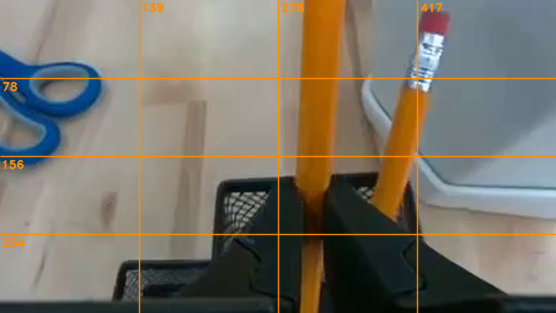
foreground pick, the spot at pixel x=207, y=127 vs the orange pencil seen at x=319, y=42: orange pencil seen at x=319, y=42
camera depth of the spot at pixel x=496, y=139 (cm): 17.1
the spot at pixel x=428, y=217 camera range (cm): 23.0
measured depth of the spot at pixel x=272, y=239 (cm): 7.6
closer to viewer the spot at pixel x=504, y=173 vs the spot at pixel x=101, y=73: spot at pixel x=504, y=173
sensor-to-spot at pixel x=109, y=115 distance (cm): 27.8
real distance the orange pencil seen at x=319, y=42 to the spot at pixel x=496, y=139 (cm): 11.4
